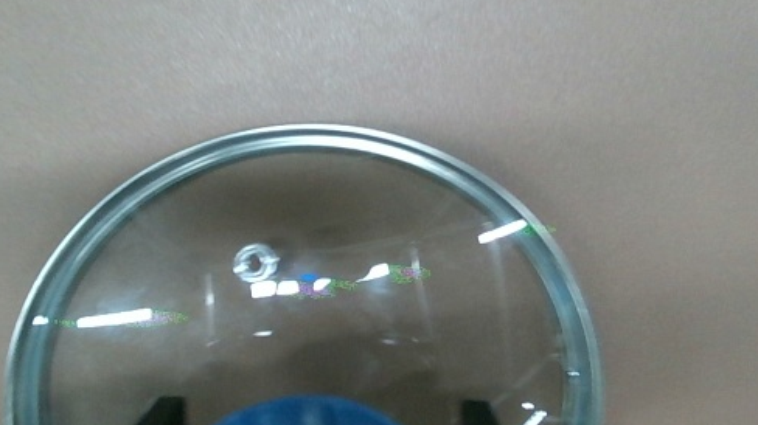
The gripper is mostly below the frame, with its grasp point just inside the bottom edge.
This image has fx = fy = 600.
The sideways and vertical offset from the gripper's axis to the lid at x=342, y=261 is 5 mm to the right and 42 mm up.
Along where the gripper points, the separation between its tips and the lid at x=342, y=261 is 14 mm.
